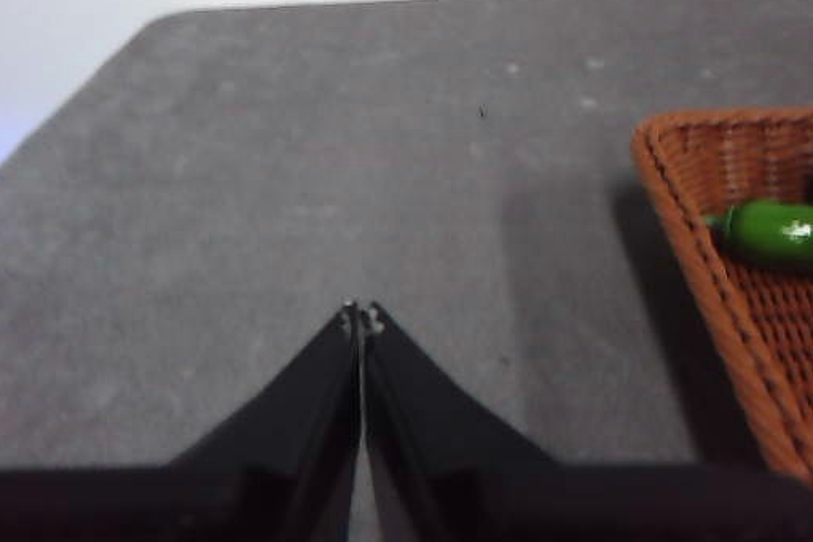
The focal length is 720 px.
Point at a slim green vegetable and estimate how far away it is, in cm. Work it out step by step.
Location: (786, 236)
Edges: (779, 268), (790, 205)
Size in the image = √((790 − 779)² + (268 − 205)²) = 64 px
True size ≈ 2.9 cm
Distance from the camera = focal length × true size / size in the image = 720 × 2.9 / 64 = 32.6 cm
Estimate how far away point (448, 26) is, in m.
0.687
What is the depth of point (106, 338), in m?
0.355
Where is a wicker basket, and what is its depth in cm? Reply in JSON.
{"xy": [783, 330], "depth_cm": 30.5}
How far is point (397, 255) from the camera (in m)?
0.392
